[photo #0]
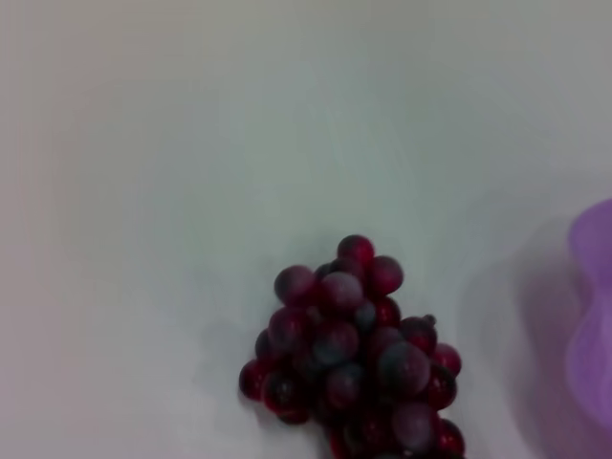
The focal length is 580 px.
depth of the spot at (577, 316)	30.8 cm.
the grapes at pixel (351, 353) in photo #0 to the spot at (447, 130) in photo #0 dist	18.8 cm.
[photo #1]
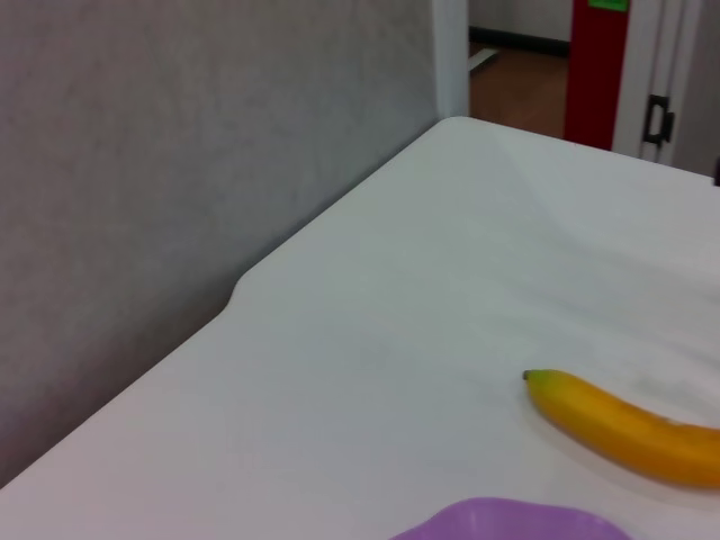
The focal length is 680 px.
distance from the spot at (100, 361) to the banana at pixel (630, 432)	46.1 cm.
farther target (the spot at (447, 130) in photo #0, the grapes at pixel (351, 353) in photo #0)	The spot at (447, 130) in photo #0.
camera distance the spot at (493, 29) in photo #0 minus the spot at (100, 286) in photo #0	13.1 cm.
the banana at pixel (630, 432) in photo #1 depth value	48.1 cm.
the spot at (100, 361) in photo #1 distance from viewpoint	64.8 cm.
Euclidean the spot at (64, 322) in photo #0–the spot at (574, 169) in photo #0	30.1 cm.
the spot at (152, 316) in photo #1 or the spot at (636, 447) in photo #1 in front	The spot at (636, 447) in photo #1.
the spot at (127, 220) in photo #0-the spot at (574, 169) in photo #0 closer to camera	The spot at (127, 220) in photo #0.
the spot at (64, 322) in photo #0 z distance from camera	27.4 cm.
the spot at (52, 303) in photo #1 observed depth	59.1 cm.
